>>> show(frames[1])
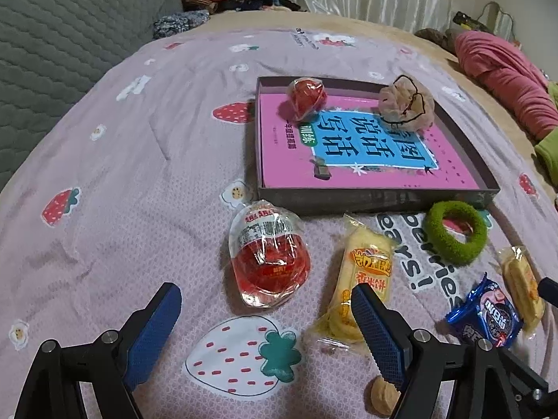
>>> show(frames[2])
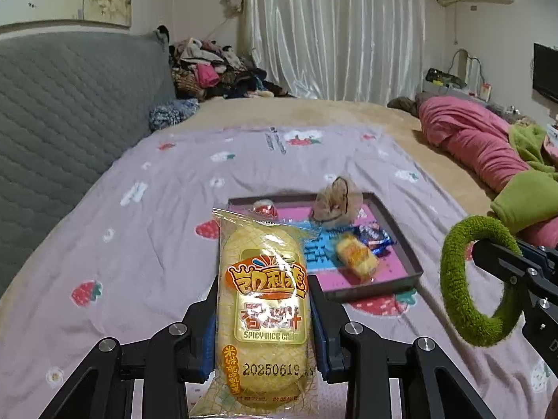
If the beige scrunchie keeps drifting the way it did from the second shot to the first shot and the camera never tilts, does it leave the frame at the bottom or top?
top
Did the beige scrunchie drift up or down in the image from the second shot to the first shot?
up
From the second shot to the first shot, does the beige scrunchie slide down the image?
no
